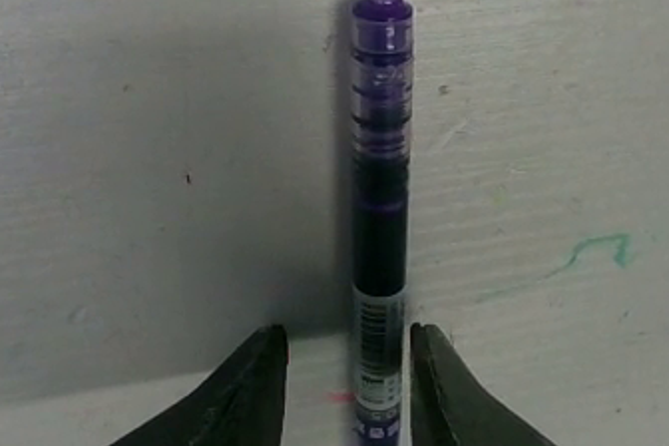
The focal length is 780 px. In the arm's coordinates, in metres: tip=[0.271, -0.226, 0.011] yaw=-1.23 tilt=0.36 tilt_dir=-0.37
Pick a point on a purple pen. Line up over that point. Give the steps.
Purple pen: pixel (383, 16)
Going straight down, the gripper lands at: (356, 339)
Gap right in the picture: about 0.005 m
Gap up in the picture: about 0.063 m
Picture right, in the arm's axes = (cos(yaw), sin(yaw)) = (cos(-1.23), sin(-1.23)) = (0.334, -0.942)
Picture up, in the arm's axes = (-sin(yaw), cos(yaw)) = (0.942, 0.334)
Move = gap right * picture right + gap up * picture up = 0.005 * (0.334, -0.942) + 0.063 * (0.942, 0.334) = (0.061, 0.016) m
Target = tip + move = (0.271, -0.226) + (0.061, 0.016) = (0.332, -0.210) m
Distance to move = sqrt(0.061^2 + 0.016^2) = 0.063 m
Lined up before the move (within 0.02 m)? 0.063 >= 0.02, so no
